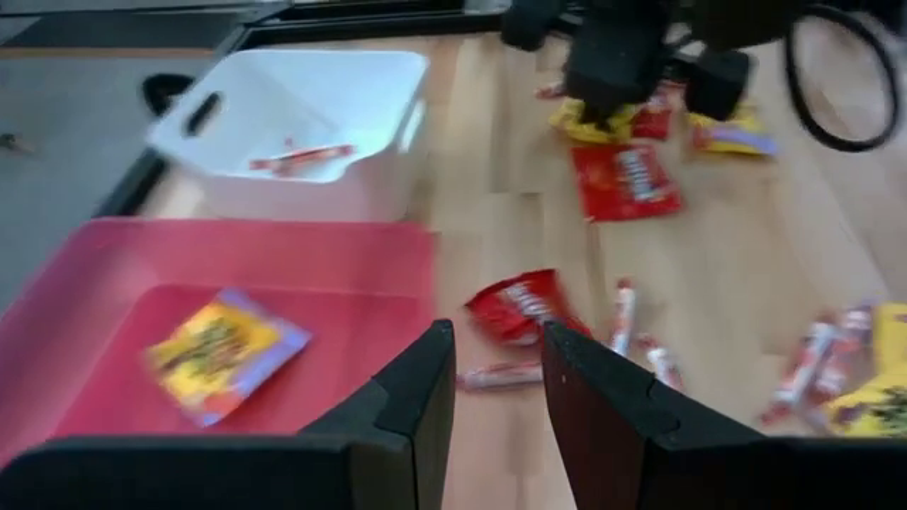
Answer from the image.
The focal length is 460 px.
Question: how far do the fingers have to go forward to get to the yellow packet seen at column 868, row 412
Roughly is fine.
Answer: 10 centimetres

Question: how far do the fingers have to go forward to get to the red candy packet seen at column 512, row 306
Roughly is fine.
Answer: 17 centimetres

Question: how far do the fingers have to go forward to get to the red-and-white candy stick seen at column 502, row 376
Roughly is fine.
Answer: 14 centimetres

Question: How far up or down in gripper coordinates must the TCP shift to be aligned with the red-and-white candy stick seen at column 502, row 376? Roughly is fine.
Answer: Down by 11 centimetres

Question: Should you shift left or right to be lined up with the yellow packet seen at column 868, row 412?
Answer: Right

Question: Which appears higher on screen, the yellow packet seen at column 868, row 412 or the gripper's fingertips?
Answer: The gripper's fingertips

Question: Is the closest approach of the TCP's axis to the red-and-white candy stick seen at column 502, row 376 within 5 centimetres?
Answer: No

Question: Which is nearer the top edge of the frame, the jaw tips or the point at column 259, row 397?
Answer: The jaw tips

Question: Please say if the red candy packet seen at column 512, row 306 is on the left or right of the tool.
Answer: Right

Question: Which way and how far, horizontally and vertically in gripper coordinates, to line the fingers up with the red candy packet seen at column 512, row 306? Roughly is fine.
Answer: Right by 2 centimetres / down by 7 centimetres

